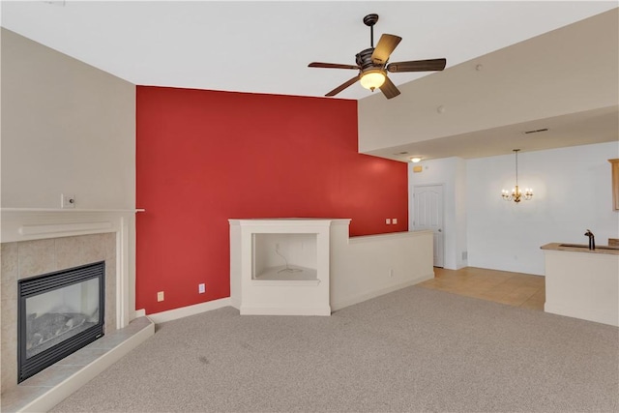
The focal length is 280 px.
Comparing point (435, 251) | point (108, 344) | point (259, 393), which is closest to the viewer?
point (259, 393)

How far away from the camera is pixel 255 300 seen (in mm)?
3836

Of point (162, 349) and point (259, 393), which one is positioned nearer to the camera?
point (259, 393)

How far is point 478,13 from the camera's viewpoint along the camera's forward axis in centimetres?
266

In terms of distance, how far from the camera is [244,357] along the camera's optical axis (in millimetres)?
2732

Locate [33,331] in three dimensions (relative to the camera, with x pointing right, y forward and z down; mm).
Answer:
(-2404, 2445, 1086)

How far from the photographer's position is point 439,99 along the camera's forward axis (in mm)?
4000

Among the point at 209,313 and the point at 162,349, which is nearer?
the point at 162,349

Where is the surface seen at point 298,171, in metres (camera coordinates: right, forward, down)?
(-0.18, 4.65, -0.58)

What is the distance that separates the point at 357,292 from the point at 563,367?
2.37 metres

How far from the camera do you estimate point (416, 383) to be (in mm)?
2314

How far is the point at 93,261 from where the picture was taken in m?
2.99

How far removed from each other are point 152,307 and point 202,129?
2.44 meters

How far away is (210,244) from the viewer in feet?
13.1

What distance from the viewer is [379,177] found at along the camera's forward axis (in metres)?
5.84

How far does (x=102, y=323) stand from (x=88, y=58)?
2823mm

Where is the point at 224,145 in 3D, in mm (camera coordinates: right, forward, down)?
(-1232, 4090, -887)

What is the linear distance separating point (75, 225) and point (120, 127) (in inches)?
50.1

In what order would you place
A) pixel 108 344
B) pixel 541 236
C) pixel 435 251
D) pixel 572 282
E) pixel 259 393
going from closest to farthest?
pixel 259 393, pixel 108 344, pixel 572 282, pixel 541 236, pixel 435 251

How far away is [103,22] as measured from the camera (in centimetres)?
253

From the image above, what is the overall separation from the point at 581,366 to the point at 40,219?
5.00m

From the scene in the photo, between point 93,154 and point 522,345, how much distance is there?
5.03m

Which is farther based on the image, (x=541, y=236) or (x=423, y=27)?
(x=541, y=236)
